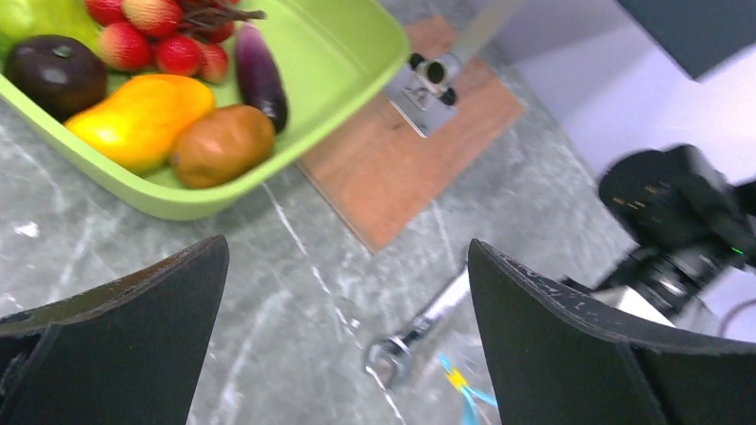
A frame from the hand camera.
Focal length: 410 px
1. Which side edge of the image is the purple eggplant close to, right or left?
left
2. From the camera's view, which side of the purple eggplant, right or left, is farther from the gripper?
left
